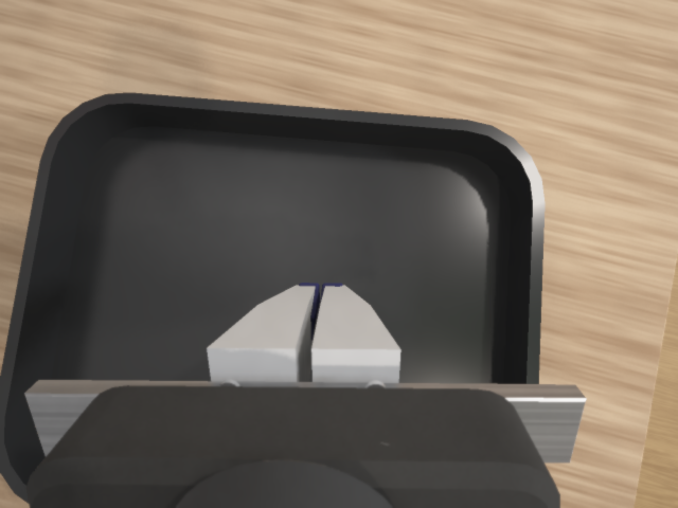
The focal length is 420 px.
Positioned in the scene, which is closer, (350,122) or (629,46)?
(350,122)

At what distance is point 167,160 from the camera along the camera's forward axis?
255 mm

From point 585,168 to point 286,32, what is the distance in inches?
7.99

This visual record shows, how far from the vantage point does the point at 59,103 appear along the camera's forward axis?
263 millimetres

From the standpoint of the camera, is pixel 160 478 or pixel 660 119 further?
pixel 660 119

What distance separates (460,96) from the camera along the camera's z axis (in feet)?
0.85

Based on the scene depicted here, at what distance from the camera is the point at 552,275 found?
0.25m

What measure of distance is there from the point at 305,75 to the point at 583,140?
17.5 cm

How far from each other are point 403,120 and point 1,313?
0.843ft

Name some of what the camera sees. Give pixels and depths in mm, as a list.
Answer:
- tray (256, 223): 249 mm

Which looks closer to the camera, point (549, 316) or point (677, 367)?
point (549, 316)

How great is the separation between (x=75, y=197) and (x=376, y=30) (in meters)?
0.21

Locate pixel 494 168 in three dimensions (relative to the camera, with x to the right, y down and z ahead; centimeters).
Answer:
(9.1, -5.0, 24.8)

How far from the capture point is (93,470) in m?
0.07

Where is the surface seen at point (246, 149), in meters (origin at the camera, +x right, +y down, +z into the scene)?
(-0.056, -0.063, 0.255)

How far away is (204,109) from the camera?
227mm

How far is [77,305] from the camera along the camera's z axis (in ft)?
0.80

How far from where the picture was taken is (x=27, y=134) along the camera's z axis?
0.857ft
